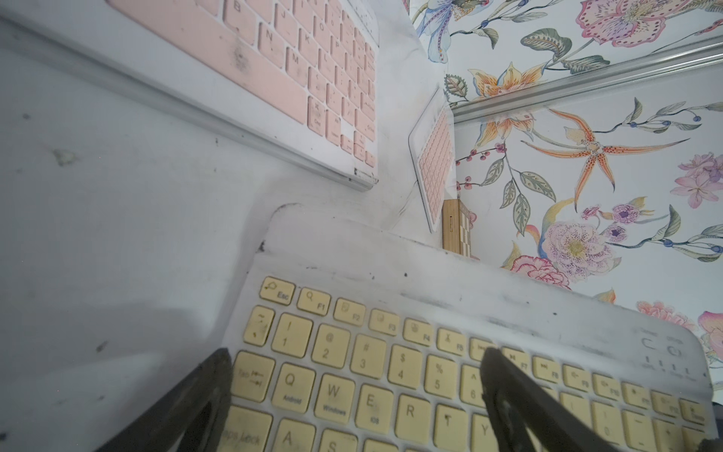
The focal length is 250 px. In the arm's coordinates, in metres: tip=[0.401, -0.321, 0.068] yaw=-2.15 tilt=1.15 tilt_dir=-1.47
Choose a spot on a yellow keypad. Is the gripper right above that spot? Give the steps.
Yellow keypad: pixel (252, 366)
Where the gripper would land: (352, 362)
Error right in the picture ≈ -0.022 m
Error up in the picture ≈ 0.001 m
Picture right, in the arm's axes = (cos(yaw), sin(yaw)) = (cos(-2.15), sin(-2.15)) = (-0.547, -0.837)
Picture up, in the arm's axes = (-sin(yaw), cos(yaw)) = (0.837, -0.547)
Move = error right × picture right + error up × picture up = -0.022 × (-0.547, -0.837) + 0.001 × (0.837, -0.547) = (0.013, 0.018) m
New position = tip + move = (0.401, -0.321) + (0.013, 0.018) = (0.414, -0.303) m
Distance to move = √(0.013² + 0.018²) = 0.022 m
Lined up (within 0.02 m)? 0.022 ≥ 0.02, so no
